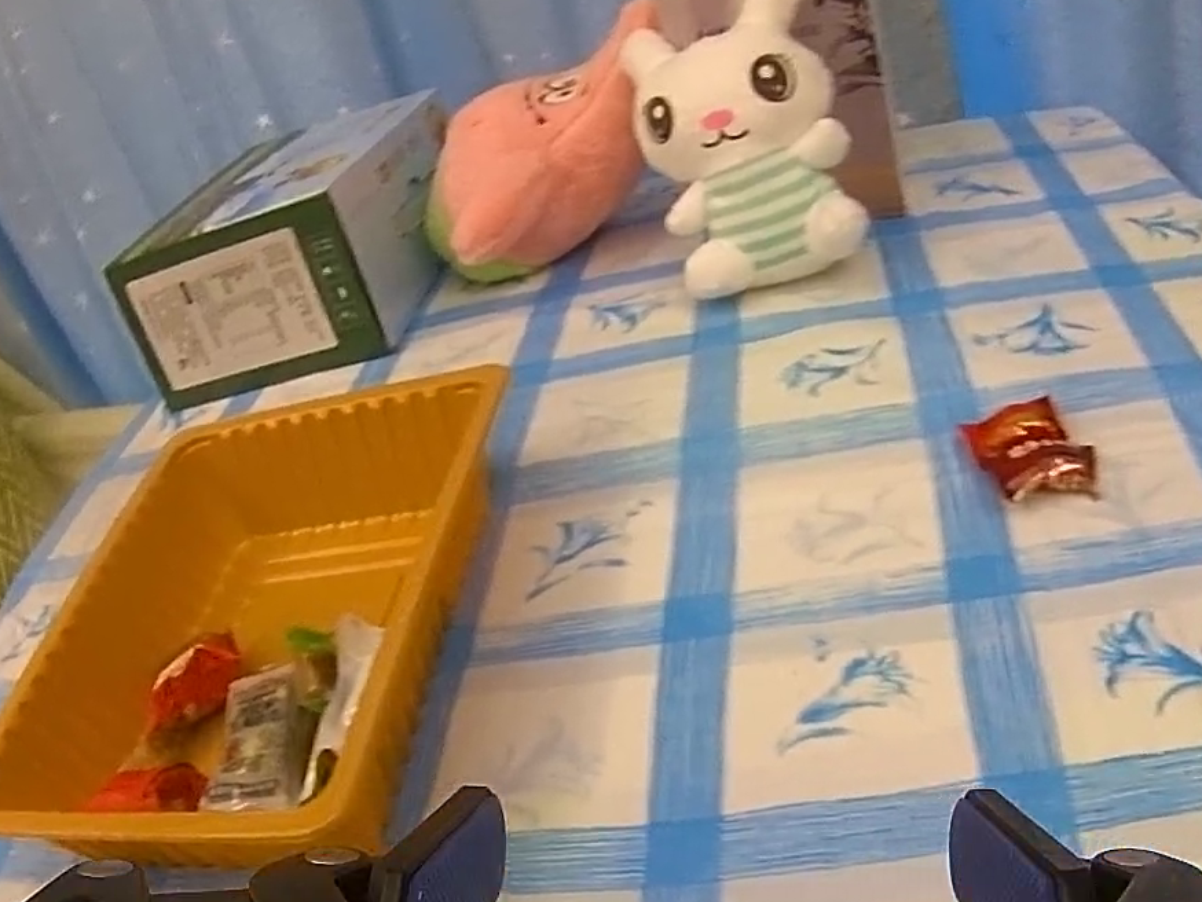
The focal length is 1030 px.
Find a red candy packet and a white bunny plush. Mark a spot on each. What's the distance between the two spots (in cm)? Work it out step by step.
Red candy packet: at (1030, 451), depth ≈ 43.1 cm
White bunny plush: at (746, 162), depth ≈ 56.7 cm
Difference across the image ≈ 22.0 cm
Depth difference = 56.7 − 43.1 = 13.6 cm
Total distance = √(difference across the image² + depth difference²) = √(22.0² + 13.6²) = 25.9 cm
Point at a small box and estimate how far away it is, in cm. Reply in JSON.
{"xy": [856, 25], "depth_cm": 57.7}
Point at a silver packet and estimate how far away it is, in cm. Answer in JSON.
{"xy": [257, 733], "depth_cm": 38.9}
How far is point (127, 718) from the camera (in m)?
0.43
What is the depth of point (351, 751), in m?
0.32
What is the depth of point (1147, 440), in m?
0.43
